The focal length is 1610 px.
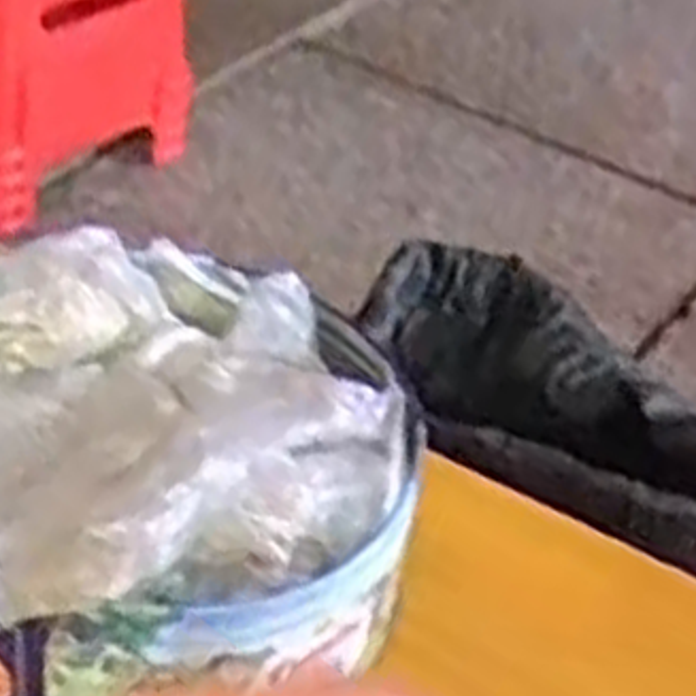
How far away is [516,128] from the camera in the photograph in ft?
5.632

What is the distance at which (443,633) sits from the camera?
559mm

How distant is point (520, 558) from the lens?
0.584 m

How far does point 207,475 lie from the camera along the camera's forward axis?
46.2 centimetres

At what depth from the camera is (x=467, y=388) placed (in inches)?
39.73

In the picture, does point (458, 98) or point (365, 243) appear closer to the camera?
point (365, 243)

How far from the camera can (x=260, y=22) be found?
2.097 m

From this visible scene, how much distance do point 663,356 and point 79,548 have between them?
1.063 meters

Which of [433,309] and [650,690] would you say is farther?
[433,309]

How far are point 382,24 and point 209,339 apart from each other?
133.4 cm

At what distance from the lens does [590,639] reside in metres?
0.566

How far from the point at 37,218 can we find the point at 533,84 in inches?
23.58

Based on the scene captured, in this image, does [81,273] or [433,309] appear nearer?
[81,273]

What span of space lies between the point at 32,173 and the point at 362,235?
318mm

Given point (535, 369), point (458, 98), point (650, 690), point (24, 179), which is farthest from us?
point (458, 98)

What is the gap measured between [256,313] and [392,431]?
0.087m

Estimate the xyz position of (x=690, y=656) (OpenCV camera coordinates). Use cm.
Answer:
(11.9, 10.8, 56.6)

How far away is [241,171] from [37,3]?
0.289 meters

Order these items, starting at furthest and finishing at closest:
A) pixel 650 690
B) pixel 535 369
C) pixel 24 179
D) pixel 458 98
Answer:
pixel 458 98
pixel 24 179
pixel 535 369
pixel 650 690

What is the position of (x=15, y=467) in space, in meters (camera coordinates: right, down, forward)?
(-0.102, 0.036, 0.487)

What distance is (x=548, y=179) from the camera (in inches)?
64.12

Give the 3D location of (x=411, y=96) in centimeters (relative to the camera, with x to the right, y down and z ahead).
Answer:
(6.8, -27.0, 175.8)

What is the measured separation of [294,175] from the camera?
1615mm
